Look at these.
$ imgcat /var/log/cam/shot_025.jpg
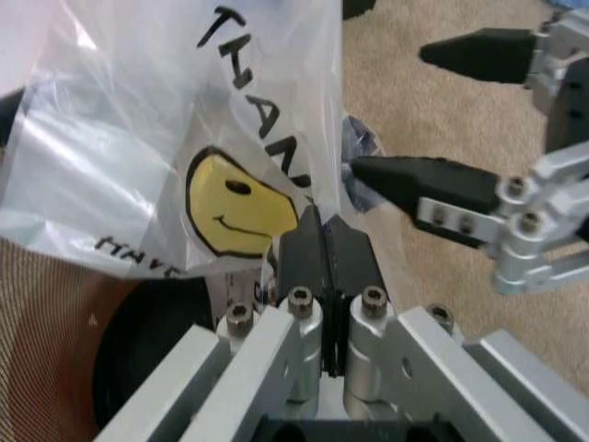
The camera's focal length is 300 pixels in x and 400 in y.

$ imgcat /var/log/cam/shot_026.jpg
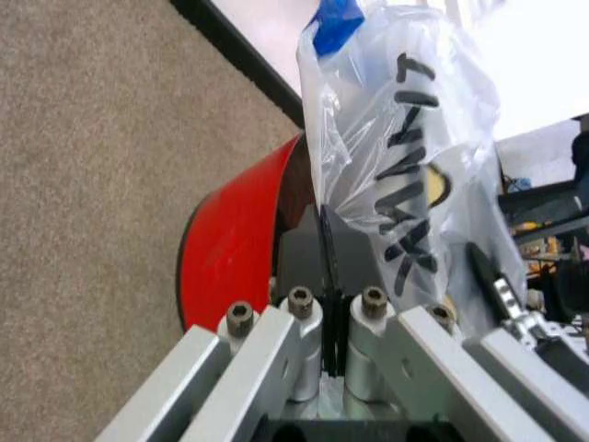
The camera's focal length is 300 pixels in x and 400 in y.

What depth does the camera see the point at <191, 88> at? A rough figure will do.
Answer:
46 centimetres.
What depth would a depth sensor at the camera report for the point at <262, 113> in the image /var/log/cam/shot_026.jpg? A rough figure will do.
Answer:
59 centimetres.
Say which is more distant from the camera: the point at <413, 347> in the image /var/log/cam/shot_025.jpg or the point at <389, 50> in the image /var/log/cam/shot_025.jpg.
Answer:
The point at <389, 50> in the image /var/log/cam/shot_025.jpg.
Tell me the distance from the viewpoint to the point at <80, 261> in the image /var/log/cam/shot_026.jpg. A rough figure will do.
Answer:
33 centimetres.
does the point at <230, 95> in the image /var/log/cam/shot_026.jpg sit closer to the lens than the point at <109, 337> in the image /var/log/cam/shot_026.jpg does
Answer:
No.
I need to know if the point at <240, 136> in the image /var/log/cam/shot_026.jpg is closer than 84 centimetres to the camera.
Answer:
Yes.
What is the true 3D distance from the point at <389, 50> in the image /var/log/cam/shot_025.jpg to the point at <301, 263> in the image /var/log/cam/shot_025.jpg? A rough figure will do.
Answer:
66 centimetres.
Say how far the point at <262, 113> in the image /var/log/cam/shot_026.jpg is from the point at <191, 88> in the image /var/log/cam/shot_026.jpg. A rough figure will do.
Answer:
16 centimetres.
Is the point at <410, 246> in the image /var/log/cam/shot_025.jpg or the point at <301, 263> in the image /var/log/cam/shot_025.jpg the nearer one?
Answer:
The point at <301, 263> in the image /var/log/cam/shot_025.jpg.
